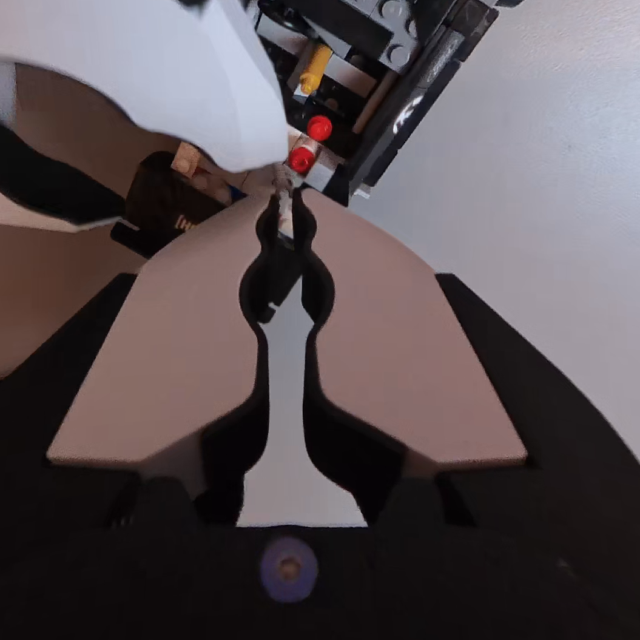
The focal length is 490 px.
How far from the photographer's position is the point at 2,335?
26.0 centimetres

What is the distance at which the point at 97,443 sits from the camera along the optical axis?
0.068 m

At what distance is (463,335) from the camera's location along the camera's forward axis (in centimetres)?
8.6

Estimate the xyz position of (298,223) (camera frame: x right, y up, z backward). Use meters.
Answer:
(-0.005, 0.024, -0.116)

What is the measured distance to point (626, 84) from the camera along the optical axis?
0.446 feet

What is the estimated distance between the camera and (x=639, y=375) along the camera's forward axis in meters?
0.204

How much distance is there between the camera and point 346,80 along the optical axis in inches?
5.12

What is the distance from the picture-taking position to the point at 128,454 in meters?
0.067

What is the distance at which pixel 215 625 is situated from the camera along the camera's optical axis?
0.051 m

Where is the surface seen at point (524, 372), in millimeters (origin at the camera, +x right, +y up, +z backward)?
(31, -7, -81)

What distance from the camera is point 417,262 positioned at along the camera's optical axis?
0.328 feet

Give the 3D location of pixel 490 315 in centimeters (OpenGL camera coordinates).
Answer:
(3.0, 0.2, -9.0)
